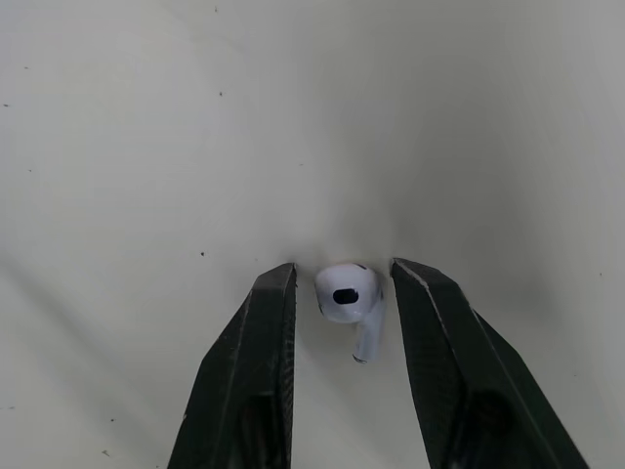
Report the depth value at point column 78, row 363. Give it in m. 0.115
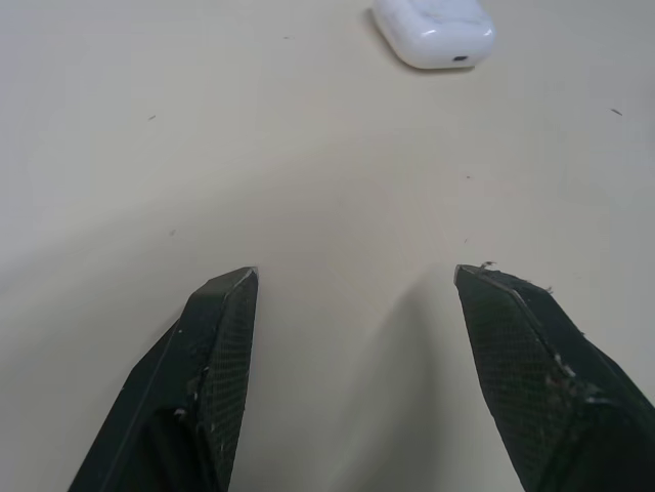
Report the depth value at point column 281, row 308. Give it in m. 0.104
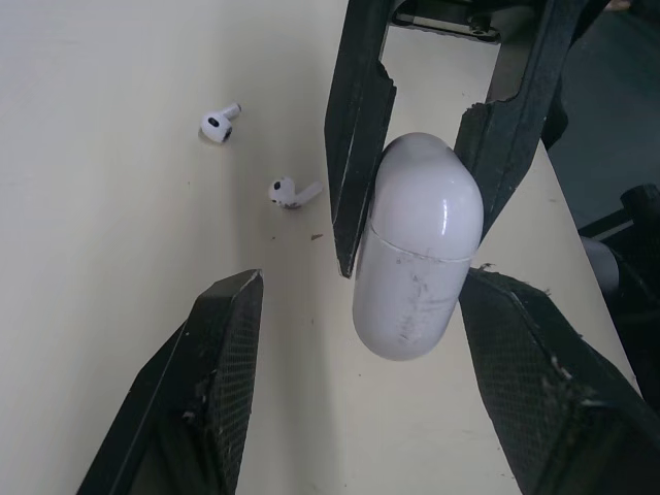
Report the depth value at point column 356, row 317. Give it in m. 0.088
